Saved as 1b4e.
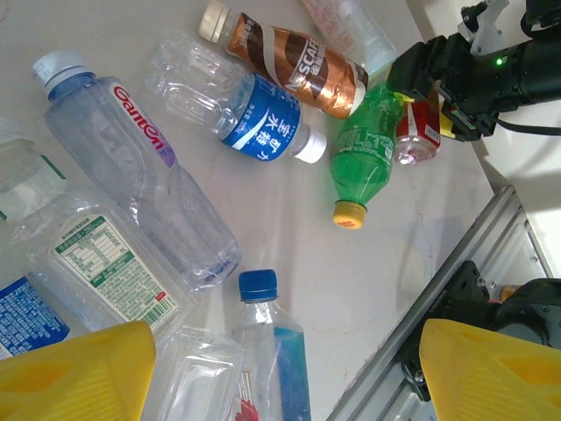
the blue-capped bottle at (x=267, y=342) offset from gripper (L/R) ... 1.3 centimetres to the left
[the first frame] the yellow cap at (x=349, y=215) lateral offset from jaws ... 6.3 centimetres to the right
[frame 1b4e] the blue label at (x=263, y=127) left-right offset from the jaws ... 1.7 centimetres to the left
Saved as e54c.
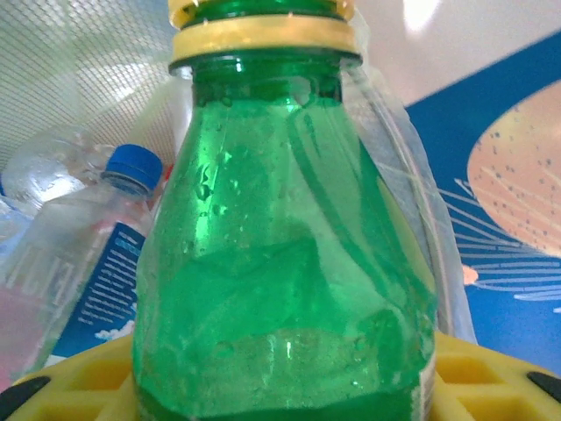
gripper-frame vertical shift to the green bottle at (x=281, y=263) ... 4.0 centimetres up
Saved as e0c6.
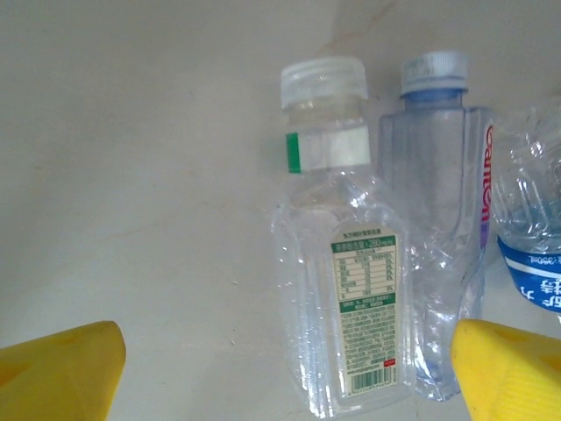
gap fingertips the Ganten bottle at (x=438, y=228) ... 11.2 centimetres
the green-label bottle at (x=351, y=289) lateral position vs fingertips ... 2.8 centimetres to the right
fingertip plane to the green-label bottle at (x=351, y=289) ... 5.0 centimetres
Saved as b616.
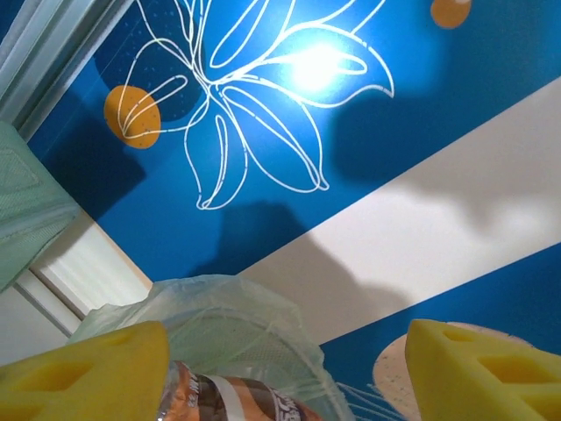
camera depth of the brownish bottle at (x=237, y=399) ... 17.3 centimetres
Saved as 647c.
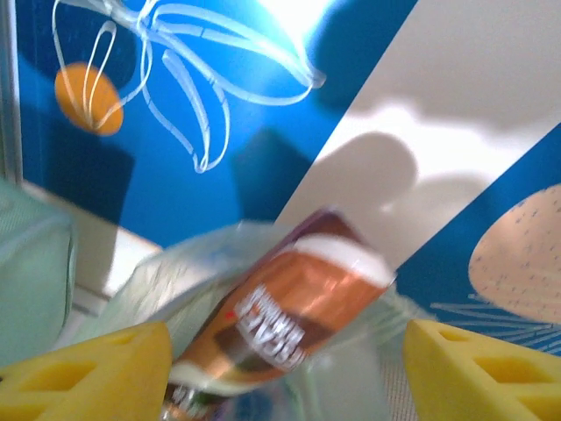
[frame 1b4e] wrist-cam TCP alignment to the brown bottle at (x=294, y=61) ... 0.8 centimetres to the right / 5.8 centimetres up
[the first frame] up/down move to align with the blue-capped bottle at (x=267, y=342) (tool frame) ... 13.2 centimetres down
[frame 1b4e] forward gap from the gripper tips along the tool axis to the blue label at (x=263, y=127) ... 20.0 centimetres
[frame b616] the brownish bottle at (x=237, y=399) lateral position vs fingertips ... 2.4 centimetres to the left
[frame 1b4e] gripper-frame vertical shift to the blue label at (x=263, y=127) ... 1.4 centimetres up
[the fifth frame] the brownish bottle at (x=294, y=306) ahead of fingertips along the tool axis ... 5.8 centimetres
